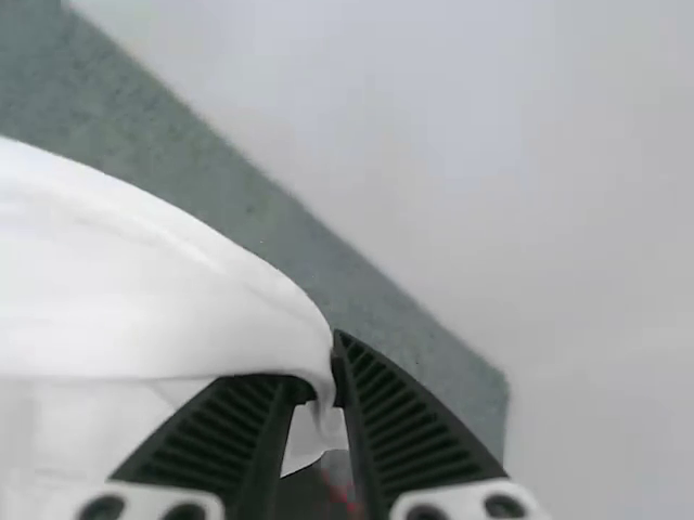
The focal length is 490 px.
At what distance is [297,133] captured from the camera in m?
0.465

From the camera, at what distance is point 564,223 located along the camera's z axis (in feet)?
1.468

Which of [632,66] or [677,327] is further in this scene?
[677,327]

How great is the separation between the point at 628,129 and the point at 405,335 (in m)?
0.312

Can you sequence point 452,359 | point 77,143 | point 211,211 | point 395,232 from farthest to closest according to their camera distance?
point 452,359 > point 395,232 > point 211,211 > point 77,143

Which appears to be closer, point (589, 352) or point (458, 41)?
point (458, 41)

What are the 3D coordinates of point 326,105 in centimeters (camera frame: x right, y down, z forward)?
(-2.7, -13.8, 43.5)

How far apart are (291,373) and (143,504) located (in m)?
0.050

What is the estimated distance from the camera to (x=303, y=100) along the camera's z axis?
0.440 metres

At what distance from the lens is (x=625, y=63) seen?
335mm

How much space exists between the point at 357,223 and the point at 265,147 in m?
0.124

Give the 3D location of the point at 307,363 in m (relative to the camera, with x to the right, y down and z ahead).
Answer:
(-0.012, 0.025, 0.120)

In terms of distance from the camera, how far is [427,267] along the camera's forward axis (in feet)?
1.796

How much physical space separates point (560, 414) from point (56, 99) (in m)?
0.616

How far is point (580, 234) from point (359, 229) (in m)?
0.220

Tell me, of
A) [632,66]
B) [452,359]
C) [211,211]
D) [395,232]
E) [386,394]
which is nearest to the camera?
[386,394]

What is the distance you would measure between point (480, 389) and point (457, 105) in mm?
385

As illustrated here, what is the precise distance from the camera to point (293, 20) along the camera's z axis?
39.5 centimetres

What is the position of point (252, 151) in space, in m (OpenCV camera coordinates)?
(-0.107, -0.111, 0.495)

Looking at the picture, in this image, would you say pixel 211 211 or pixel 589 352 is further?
pixel 589 352

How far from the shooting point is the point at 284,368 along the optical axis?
11.7cm

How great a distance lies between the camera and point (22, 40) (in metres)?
0.387

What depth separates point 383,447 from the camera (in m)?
0.091
